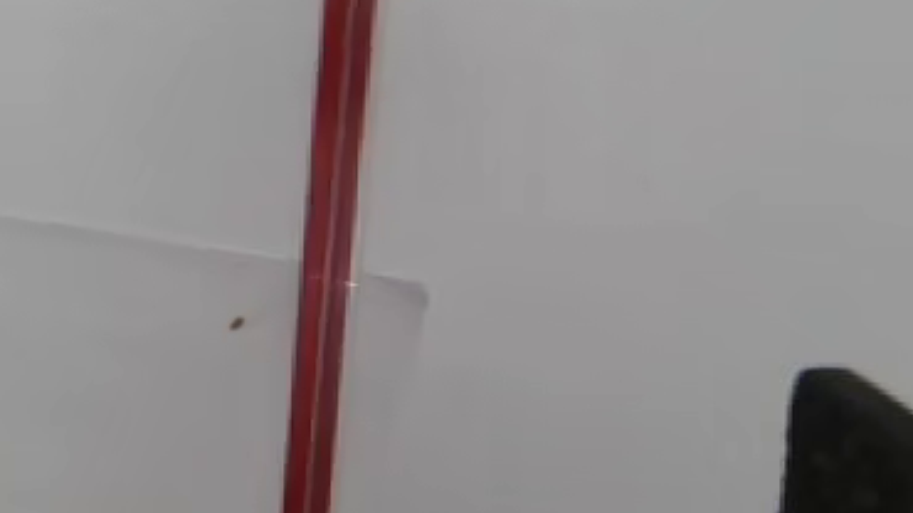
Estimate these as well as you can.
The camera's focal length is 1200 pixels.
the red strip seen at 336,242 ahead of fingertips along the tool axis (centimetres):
12.9
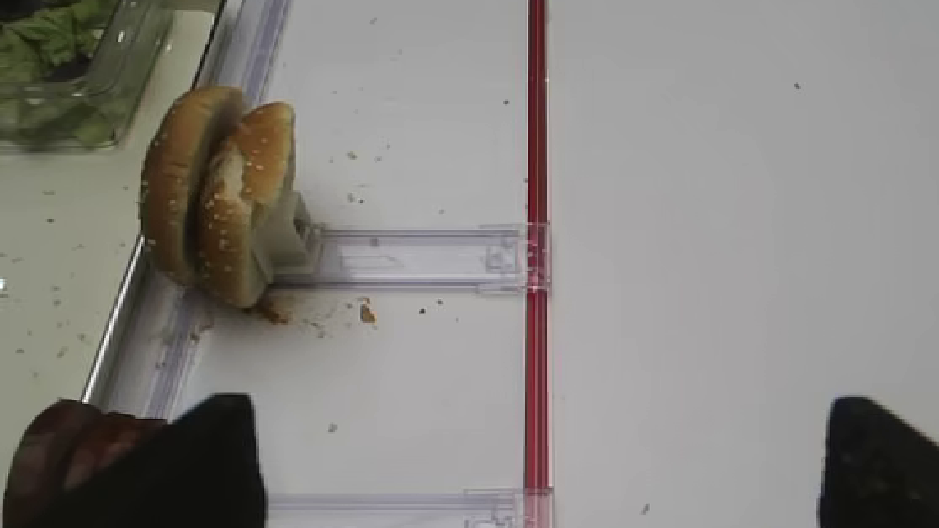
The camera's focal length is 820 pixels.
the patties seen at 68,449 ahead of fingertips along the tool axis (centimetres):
13.1
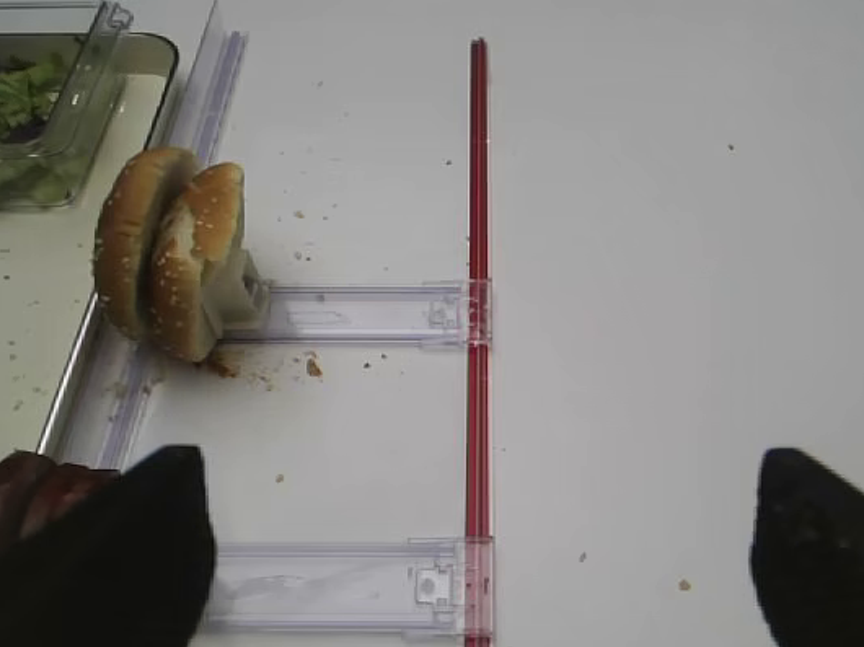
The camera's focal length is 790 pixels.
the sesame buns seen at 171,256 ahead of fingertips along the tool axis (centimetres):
21.4
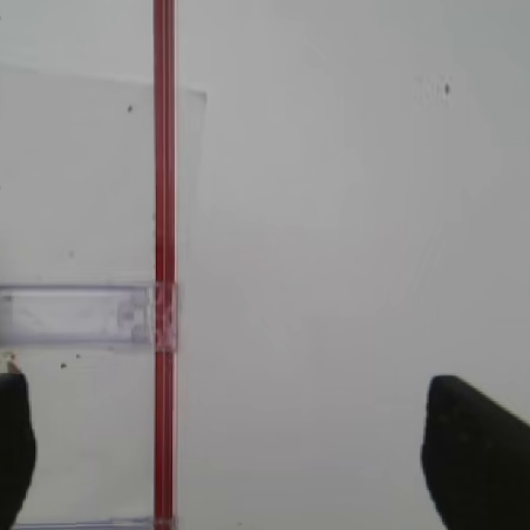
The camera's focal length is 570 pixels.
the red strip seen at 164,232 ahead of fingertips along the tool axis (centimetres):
19.6
